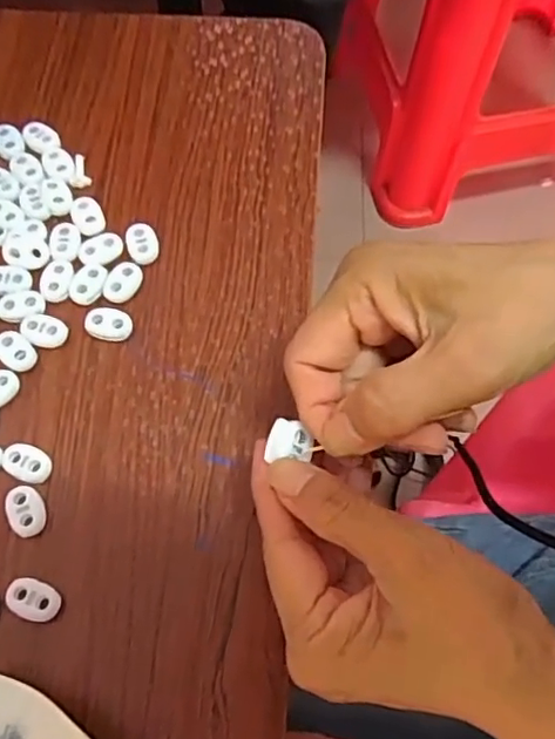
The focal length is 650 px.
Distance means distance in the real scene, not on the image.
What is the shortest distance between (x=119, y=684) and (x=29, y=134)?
0.291m

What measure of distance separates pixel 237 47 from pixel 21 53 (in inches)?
5.02

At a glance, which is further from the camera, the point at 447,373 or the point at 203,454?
the point at 203,454

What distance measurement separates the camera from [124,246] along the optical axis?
0.339 meters

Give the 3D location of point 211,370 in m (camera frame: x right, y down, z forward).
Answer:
(-0.031, 0.001, 0.312)

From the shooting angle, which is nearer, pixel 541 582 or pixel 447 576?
pixel 447 576

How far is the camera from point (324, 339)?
0.242 m

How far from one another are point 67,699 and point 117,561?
5.7 centimetres

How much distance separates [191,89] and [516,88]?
3.206 feet

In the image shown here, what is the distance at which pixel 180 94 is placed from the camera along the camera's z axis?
0.401m

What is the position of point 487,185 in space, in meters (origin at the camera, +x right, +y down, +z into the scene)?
(0.316, -0.271, 1.046)

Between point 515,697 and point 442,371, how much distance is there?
104 mm

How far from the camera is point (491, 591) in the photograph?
0.201 metres

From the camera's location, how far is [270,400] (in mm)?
304

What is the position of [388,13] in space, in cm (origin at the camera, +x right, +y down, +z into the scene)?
(17.7, -56.0, 114.1)

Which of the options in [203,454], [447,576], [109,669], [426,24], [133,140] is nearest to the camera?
[447,576]

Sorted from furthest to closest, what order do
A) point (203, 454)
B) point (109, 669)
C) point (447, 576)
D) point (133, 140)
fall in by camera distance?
point (133, 140) > point (203, 454) > point (109, 669) > point (447, 576)

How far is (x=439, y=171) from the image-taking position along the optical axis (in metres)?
0.965

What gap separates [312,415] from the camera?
24.5cm

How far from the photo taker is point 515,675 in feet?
0.630

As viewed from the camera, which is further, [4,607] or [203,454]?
[203,454]

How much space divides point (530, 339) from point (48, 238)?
23.8cm

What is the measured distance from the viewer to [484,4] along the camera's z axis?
816 mm
